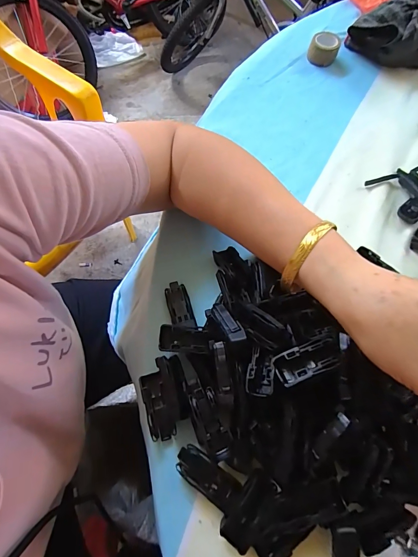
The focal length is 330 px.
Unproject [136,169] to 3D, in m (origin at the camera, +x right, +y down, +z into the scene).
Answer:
(-0.058, -0.088, 0.243)

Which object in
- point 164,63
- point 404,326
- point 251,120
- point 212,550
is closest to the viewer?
point 404,326

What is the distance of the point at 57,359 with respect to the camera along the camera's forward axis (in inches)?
10.29

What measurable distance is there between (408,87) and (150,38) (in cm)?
172.4

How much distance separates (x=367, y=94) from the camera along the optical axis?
1.333ft

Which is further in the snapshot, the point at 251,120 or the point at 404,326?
the point at 251,120

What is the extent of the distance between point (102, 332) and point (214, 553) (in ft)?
1.176

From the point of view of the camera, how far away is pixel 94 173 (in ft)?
0.701

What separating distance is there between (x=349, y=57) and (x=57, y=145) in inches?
17.46

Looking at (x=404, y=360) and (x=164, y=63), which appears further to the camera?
(x=164, y=63)

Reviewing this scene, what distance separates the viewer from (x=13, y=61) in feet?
2.283

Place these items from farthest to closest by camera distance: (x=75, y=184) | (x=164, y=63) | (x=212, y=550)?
(x=164, y=63), (x=212, y=550), (x=75, y=184)

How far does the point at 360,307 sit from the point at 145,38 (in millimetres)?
2050

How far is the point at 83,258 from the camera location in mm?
1167

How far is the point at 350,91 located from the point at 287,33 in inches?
5.45

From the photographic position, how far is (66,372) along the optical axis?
0.908ft

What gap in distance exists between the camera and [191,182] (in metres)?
0.260

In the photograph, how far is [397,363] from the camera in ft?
0.571

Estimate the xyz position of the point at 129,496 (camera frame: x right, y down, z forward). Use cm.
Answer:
(-12.5, 32.2, 54.4)

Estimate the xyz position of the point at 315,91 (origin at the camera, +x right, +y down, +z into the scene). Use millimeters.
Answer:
(139, -248, 404)

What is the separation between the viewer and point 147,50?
164.0 centimetres

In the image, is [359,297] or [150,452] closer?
[359,297]

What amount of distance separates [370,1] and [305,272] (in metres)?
0.534
